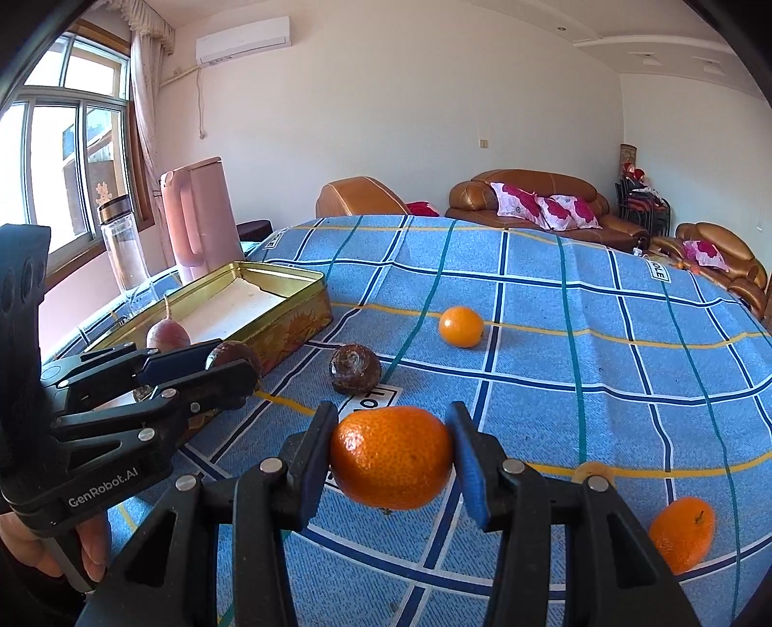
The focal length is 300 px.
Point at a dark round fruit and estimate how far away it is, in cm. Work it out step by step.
Position in the image: (355, 366)
Edge pixels: (329, 370), (381, 367)
Size in pixels = sqrt((381 - 329)^2 + (370 - 367)^2) = 52 px
Physical size: about 3.8 cm
Distance from the camera = focal length * physical size / size in pixels = 300 * 3.8 / 52 = 21.9 cm
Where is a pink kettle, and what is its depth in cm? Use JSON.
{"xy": [197, 203], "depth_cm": 37.4}
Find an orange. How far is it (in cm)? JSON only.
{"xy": [390, 456], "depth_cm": 8.8}
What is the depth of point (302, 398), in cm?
21.8
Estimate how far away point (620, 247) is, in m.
2.080
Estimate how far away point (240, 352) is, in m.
0.142
